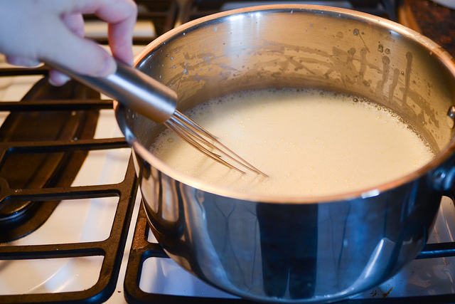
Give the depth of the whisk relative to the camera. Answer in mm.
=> 472
